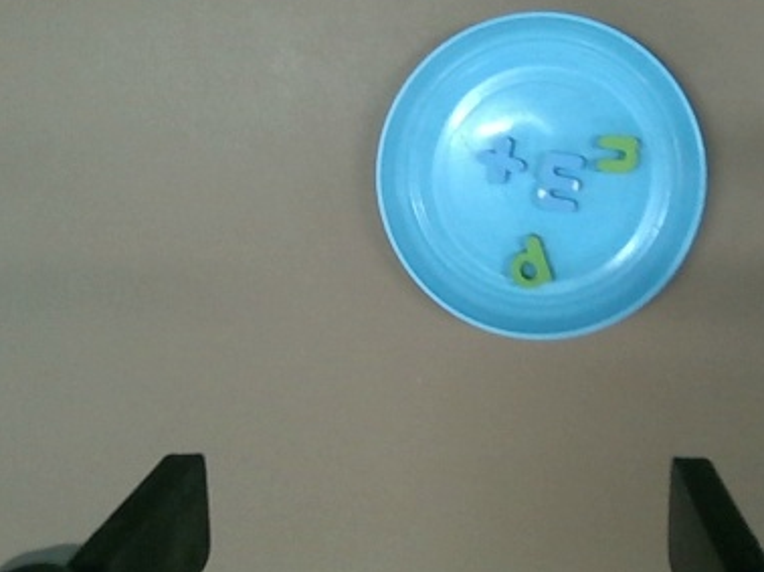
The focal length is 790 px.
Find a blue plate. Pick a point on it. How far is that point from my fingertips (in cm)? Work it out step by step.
Where the fingertips would meet: pixel (438, 500), depth ≈ 16.4 cm
Blue plate: pixel (542, 154), depth ≈ 49.6 cm
Forward = object depth - fingertip depth = 49.6 - 16.4 = 33.2 cm
Right of the fingertips ≈ 4.5 cm
Down from the fingertips ≈ -9.4 cm
Total distance = √(forward² + right² + down²) = √(33.2² + 4.5² + (-9.4)²) = 34.8 cm
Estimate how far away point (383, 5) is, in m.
0.499
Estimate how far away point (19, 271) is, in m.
0.547
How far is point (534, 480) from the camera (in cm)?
52.9
